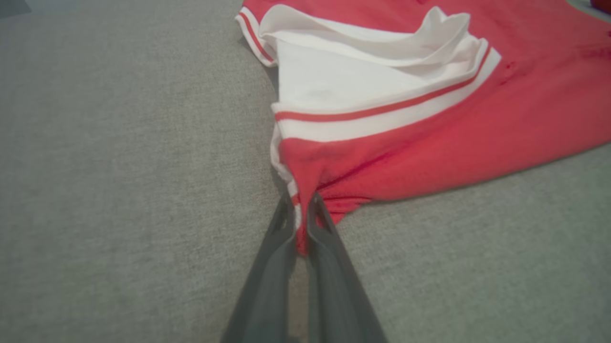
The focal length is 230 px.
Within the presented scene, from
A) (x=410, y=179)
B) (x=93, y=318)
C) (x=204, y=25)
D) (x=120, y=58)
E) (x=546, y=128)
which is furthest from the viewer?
(x=204, y=25)

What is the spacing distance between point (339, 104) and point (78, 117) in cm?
13.8

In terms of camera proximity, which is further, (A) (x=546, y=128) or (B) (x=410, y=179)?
(A) (x=546, y=128)

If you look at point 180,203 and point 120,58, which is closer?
point 180,203

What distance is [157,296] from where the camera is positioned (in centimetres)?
8.1

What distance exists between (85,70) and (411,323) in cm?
22.7

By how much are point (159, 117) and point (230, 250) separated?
0.274ft

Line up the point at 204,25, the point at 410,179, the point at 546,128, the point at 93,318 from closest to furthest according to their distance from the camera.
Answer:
the point at 93,318 → the point at 410,179 → the point at 546,128 → the point at 204,25

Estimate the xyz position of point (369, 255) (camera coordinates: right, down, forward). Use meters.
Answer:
(0.026, 0.030, 0.095)

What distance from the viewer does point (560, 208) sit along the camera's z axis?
0.116 m

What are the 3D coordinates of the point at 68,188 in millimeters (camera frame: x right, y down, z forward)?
(-103, 3, 97)

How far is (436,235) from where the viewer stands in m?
0.102

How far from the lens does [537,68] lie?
6.00 inches

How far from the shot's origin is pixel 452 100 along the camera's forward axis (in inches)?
4.95

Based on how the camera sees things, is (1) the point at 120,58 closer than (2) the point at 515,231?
No

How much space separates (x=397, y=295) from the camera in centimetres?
9.0

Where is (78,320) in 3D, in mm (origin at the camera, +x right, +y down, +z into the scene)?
(-77, 47, 75)

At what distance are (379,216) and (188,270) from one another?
80mm

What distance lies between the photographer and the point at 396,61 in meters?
0.138

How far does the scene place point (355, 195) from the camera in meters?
0.101

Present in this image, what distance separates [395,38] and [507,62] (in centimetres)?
8.1

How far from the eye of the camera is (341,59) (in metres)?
0.132

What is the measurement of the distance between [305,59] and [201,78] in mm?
64
